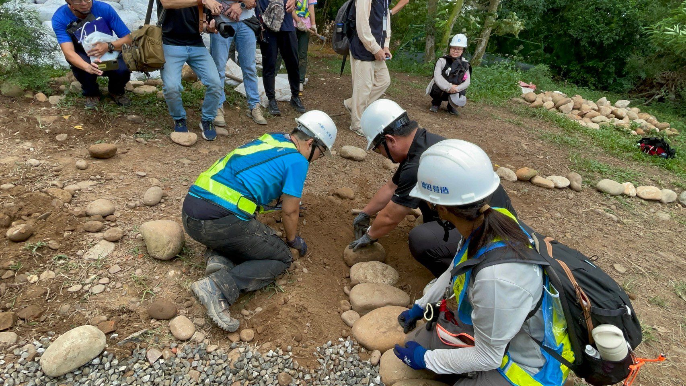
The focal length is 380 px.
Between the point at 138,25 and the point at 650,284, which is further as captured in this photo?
the point at 138,25

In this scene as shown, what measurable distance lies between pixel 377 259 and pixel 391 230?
277 millimetres

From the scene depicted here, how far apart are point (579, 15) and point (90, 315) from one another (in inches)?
504

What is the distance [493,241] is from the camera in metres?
1.50

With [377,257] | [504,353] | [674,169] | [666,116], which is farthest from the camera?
[666,116]

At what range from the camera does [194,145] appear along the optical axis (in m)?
4.02

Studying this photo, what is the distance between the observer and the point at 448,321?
1887mm

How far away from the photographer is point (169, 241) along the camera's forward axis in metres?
2.50

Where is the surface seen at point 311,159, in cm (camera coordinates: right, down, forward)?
(-22, -23, 263)

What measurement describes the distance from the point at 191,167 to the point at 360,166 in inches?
68.7

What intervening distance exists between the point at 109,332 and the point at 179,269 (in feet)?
1.82

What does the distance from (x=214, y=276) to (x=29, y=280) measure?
3.65ft

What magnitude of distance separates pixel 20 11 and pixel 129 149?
2335 millimetres

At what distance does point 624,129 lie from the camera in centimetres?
654

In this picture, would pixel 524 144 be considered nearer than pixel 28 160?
No

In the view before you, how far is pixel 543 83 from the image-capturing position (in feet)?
28.5

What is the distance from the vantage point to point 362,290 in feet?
8.39

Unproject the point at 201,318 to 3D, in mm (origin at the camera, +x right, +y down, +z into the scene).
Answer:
(-840, 747, 2271)

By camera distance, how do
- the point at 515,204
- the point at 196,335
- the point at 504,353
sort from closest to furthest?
the point at 504,353 < the point at 196,335 < the point at 515,204

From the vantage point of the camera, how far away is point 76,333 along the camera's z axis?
74.8 inches

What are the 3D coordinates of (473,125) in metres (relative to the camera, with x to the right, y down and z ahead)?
(2.05, -1.06, 5.99)

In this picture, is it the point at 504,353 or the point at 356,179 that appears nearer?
the point at 504,353

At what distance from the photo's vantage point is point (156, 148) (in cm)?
379
